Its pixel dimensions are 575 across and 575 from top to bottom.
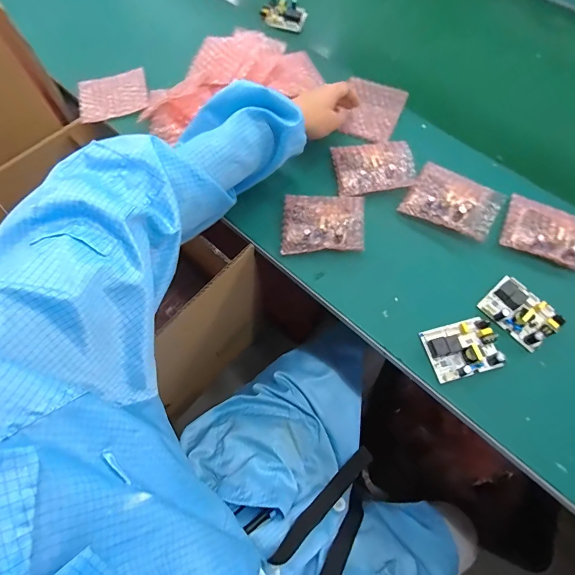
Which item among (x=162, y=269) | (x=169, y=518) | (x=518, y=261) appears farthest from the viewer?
(x=518, y=261)

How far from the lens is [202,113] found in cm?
46.6

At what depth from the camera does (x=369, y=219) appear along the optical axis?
1.670 feet

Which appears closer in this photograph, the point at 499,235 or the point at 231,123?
the point at 231,123

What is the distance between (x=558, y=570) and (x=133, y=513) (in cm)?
129.1

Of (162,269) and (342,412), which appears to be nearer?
(162,269)

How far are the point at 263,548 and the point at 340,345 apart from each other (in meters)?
0.316

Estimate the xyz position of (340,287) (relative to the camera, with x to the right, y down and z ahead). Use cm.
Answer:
(7.0, 0.0, 48.0)

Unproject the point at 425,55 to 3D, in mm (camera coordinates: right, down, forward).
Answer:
(287, -482, 754)

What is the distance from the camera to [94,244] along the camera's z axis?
0.310 m

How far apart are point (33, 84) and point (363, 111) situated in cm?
51.3

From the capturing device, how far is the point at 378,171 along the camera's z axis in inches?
20.68

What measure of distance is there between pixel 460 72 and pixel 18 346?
2.807ft

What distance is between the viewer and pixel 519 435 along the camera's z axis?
40.5cm

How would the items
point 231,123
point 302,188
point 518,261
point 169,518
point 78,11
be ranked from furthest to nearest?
point 78,11 > point 302,188 > point 518,261 > point 231,123 > point 169,518

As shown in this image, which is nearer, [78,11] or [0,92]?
[0,92]

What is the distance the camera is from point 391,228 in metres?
0.510

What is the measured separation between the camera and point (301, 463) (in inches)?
20.77

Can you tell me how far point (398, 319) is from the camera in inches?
18.13

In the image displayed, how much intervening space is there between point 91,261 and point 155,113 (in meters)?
0.376

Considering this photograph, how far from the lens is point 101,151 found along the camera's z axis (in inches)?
14.08

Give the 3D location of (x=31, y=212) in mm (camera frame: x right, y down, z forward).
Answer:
(-224, -65, 317)

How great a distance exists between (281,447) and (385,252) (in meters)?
0.309
